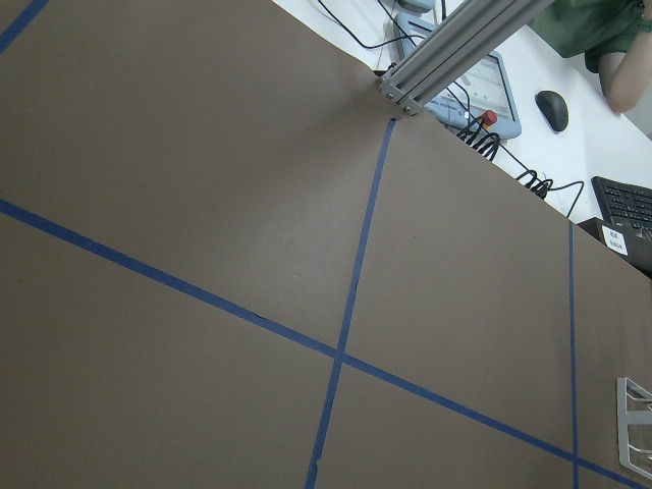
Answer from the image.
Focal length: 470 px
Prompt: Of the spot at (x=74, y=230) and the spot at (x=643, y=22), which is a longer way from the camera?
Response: the spot at (x=643, y=22)

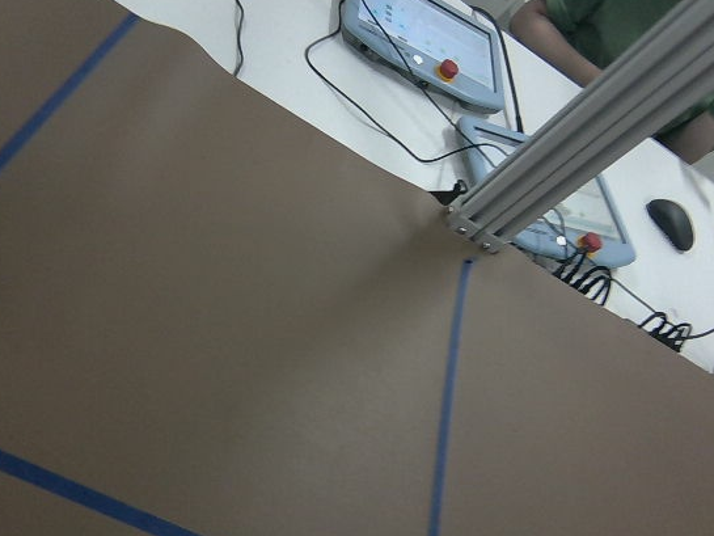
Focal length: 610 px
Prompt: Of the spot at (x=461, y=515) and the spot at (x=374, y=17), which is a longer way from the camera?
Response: the spot at (x=374, y=17)

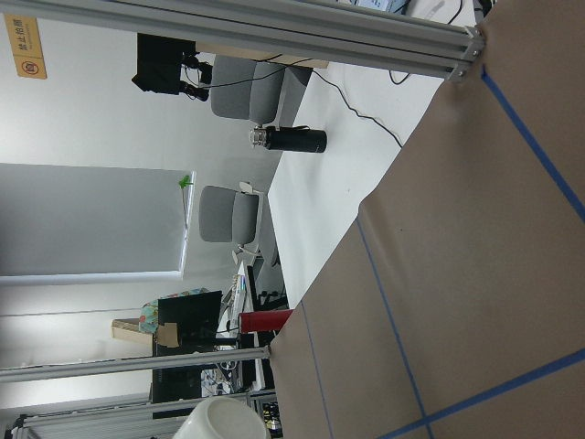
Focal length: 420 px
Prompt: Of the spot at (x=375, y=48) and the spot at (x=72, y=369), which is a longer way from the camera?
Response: the spot at (x=72, y=369)

